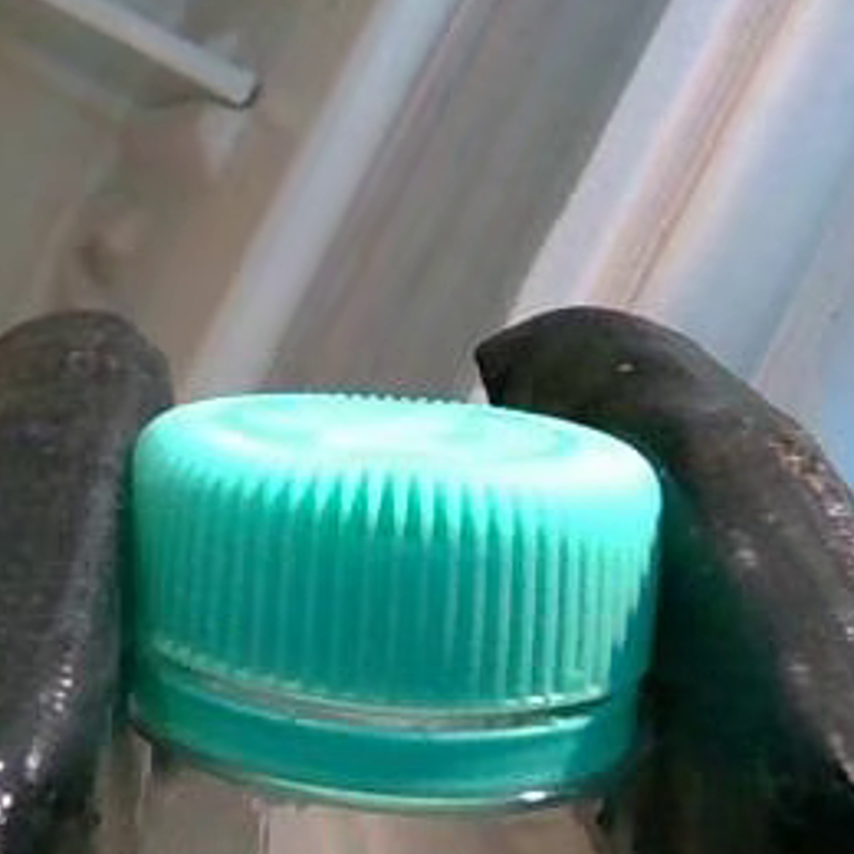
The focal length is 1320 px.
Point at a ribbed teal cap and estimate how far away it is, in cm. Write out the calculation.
Position in the image: (395, 556)
Edge pixels: (375, 805), (402, 399)
Size in pixels = sqrt((402 - 375)^2 + (805 - 399)^2) = 407 px
Actual size ≈ 2.2 cm
Depth = focal length * actual size / size in pixels = 1320 * 2.2 / 407 = 7.1 cm
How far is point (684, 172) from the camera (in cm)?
15.0
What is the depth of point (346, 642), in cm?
6.6
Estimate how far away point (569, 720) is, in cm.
6.7
